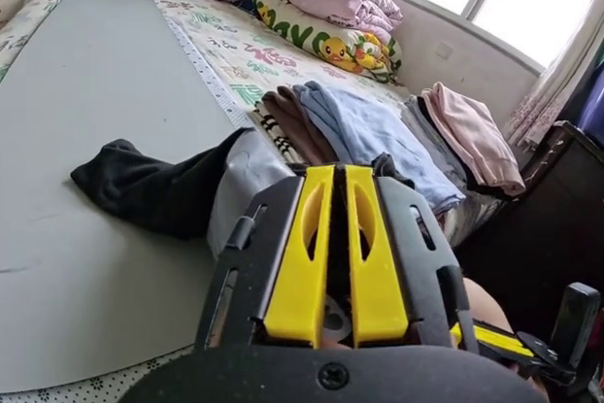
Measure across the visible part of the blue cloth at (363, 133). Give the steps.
True span ≈ 43.7 cm
Endpoints: (298, 98), (450, 181)
Apparent span = √((450 - 298)² + (181 - 98)²) = 173 px
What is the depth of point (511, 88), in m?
1.514
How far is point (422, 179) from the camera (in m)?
0.602
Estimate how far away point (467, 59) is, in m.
1.677
